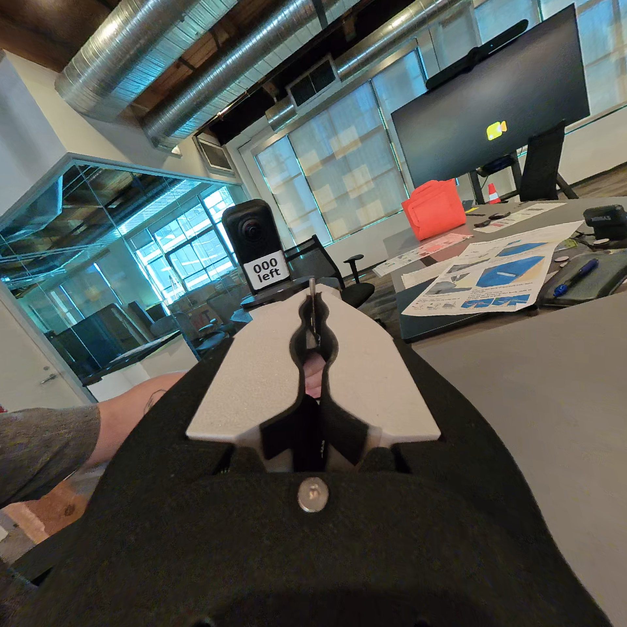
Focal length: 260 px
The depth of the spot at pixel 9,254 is 338 centimetres.
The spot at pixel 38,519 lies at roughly 136 centimetres from the camera.
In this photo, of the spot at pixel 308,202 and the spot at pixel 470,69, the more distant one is the spot at pixel 308,202.
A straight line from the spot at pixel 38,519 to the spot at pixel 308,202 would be 491 centimetres long.
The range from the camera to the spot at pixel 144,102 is 300 centimetres.
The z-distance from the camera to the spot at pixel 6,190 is 234 centimetres.
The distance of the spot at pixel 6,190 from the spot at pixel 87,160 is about 81 centimetres.
